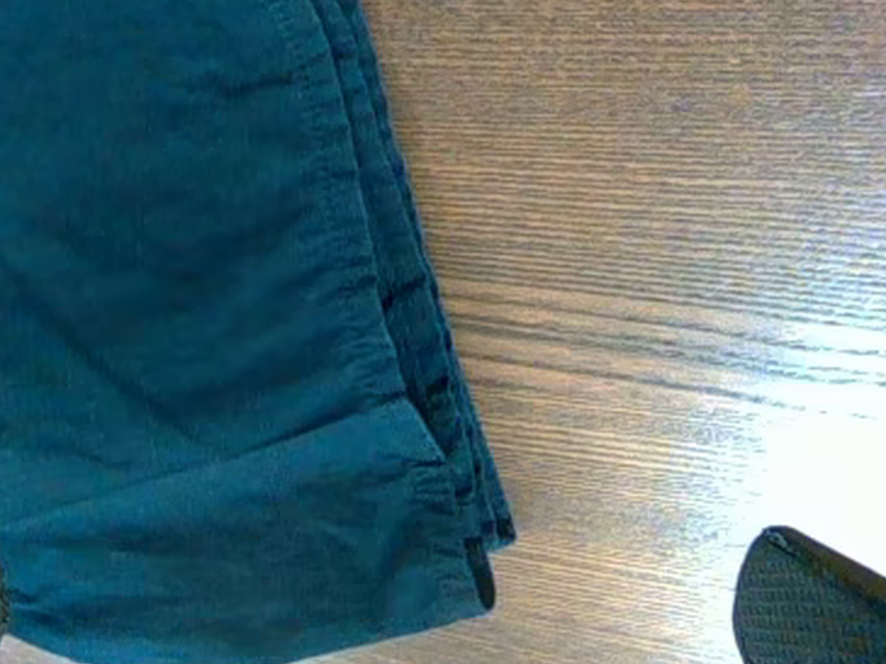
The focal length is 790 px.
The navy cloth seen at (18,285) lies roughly 24.1 centimetres from the fingertips.
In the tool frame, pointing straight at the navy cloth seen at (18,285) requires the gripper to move down.
